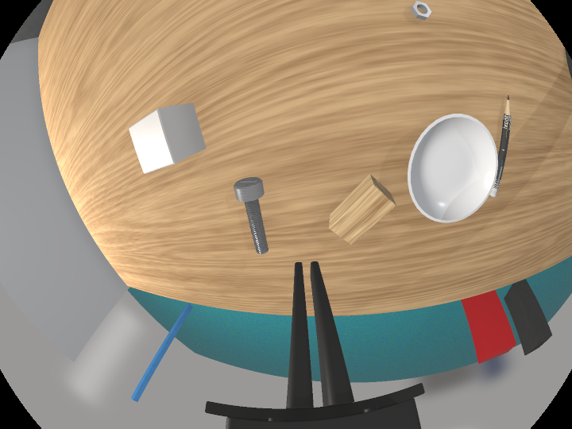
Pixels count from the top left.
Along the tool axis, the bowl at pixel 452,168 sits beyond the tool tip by 5.6 centimetres.
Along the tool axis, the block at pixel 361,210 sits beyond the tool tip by 5.7 centimetres.
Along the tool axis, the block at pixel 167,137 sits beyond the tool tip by 7.3 centimetres.
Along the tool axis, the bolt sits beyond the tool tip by 8.2 centimetres.
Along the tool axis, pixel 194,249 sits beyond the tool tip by 14.2 centimetres.
